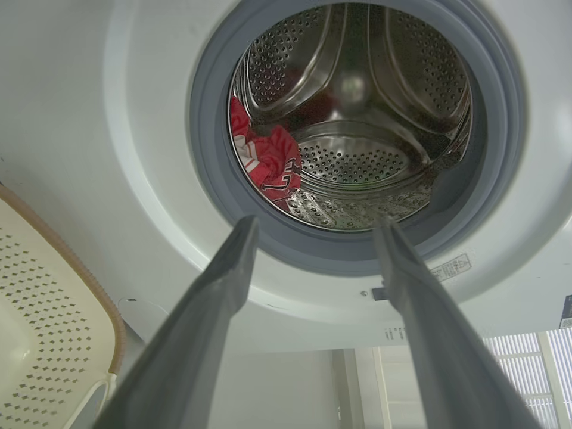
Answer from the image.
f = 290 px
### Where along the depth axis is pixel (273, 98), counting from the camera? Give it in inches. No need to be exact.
Somewhere near 27 in.

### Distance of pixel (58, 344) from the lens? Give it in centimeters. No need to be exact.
About 44 cm.

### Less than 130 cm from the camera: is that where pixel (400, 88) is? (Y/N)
Y

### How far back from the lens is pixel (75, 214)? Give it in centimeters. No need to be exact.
I'd estimate 43 cm.

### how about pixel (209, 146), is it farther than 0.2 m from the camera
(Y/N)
Y

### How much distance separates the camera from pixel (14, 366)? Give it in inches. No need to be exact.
Around 17 in.

